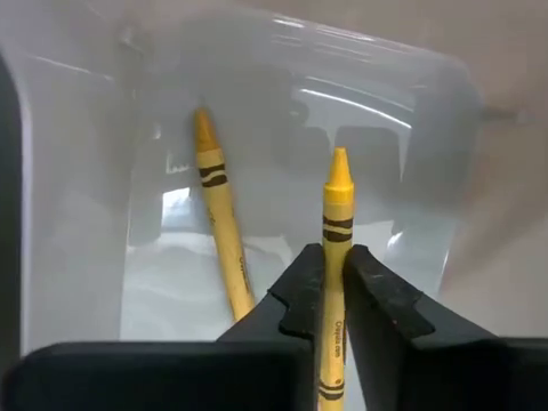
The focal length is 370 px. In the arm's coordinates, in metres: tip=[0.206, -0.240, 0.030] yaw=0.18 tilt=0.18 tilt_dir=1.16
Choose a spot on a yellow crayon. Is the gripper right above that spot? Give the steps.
Yellow crayon: at (333, 257)
Spot straight below the gripper: (326, 238)
Error right in the picture ≈ -0.005 m
Error up in the picture ≈ 0.007 m, after correcting for the viewing angle (in raw pixels, the point is below the landing spot)
Picture right, in the arm's axes = (cos(yaw), sin(yaw)) = (cos(0.18), sin(0.18)) = (0.984, 0.179)
Picture up, in the arm's axes = (-sin(yaw), cos(yaw)) = (-0.179, 0.984)
Move = error right * picture right + error up * picture up = -0.005 * (0.984, 0.179) + 0.007 * (-0.179, 0.984) = (-0.006, 0.006) m
Target = tip + move = (0.206, -0.240) + (-0.006, 0.006) = (0.200, -0.234) m
Length of the move = sqrt((-0.006)^2 + 0.006^2) = 0.008 m
Lined up (within 0.02 m)? 0.008 < 0.02, so yes
